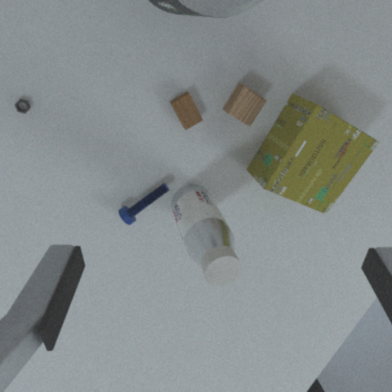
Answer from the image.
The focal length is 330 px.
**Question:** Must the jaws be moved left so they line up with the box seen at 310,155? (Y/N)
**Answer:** N

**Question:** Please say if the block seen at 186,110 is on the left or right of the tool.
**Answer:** left

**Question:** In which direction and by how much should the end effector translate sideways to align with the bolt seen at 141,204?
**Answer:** left 6.4 centimetres

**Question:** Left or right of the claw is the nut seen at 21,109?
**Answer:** left

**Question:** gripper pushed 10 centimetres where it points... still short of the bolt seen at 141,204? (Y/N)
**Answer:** Y

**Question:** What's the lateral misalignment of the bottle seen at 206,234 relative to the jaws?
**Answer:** left 0.3 centimetres

